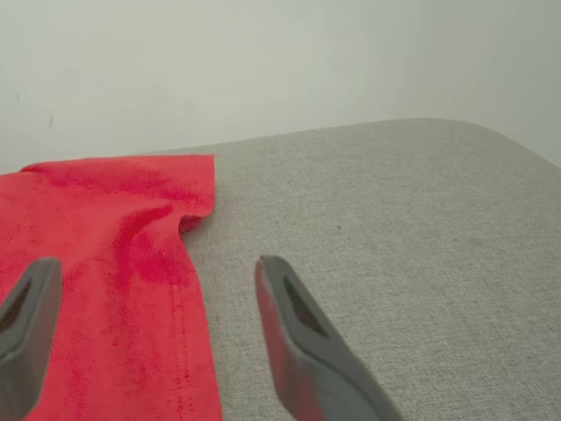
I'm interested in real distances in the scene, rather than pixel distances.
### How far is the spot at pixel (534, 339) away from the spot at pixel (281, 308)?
As the crow flies, the spot at pixel (534, 339) to the spot at pixel (281, 308) is 18.1 cm.

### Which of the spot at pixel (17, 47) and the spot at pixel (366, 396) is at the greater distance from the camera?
Comparing the spot at pixel (17, 47) with the spot at pixel (366, 396), the object at greater depth is the spot at pixel (17, 47).

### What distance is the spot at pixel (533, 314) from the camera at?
The range from the camera to the spot at pixel (533, 314) is 24.8 cm.

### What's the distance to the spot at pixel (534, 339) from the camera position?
Relative to the camera, the spot at pixel (534, 339) sits at a depth of 23.4 cm.

